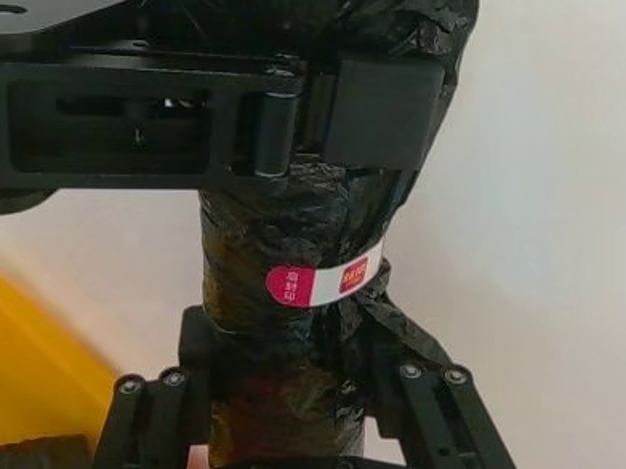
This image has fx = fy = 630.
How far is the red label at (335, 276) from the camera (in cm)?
14.9
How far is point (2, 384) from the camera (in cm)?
34.9
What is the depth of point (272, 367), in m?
0.150
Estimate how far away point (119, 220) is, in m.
0.305
